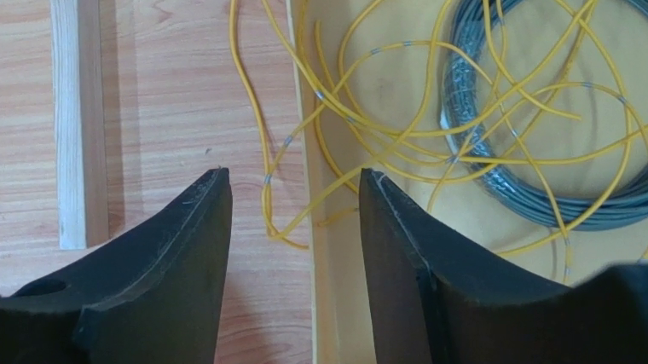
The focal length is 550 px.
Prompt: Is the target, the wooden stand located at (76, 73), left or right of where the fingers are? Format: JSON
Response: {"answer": "left"}

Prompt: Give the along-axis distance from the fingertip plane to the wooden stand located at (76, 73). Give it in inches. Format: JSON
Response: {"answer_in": 3.1}

